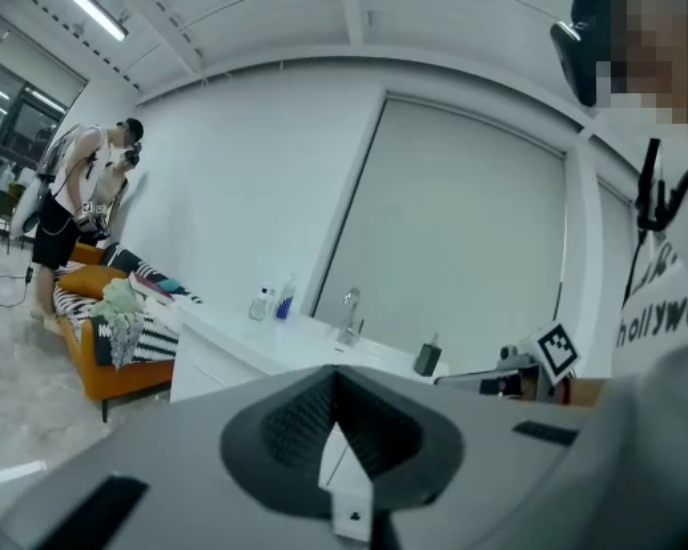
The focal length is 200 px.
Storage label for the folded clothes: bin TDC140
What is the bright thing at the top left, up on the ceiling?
It's a long ceiling light.
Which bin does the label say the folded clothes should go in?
Bin TDC140.
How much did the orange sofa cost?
I can't tell the sofa's price from a photo.
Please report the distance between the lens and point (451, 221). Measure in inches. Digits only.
43.7
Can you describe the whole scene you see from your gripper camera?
I see a bright room with white walls, a white counter with a sink and some bottles, and a large window covered by a pale blind. On the left, people stand beside an orange sofa piled with clothes and fabric. My gripper is at the bottom, and part of another person shows at the right edge.
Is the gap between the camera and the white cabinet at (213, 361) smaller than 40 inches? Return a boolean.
True
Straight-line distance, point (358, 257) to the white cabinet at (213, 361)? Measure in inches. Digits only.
34.9
